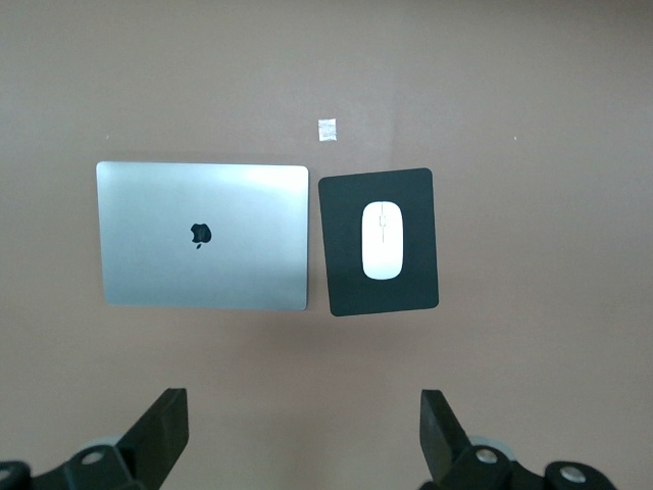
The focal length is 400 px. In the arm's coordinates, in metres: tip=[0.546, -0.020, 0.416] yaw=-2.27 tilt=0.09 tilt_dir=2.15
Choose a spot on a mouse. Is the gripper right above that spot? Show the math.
Mouse: at (382, 224)
Where the gripper would land: (330, 240)
Error right in the image ≈ 0.076 m
Error up in the image ≈ 0.023 m
Image right, in the arm's axes = (cos(yaw), sin(yaw)) = (cos(-2.27), sin(-2.27)) = (-0.644, -0.765)
Image up, in the arm's axes = (-sin(yaw), cos(yaw)) = (0.765, -0.644)
Move = error right · image right + error up · image up = 0.076 · (-0.644, -0.765) + 0.023 · (0.765, -0.644) = (-0.031, -0.073) m
Goal = tip + move = (0.546, -0.020) + (-0.031, -0.073) = (0.515, -0.093) m
Length of the move = √((-0.031)² + (-0.073)²) = 0.079 m
Lined up (within 0.02 m)? 0.079 ≥ 0.02, so no
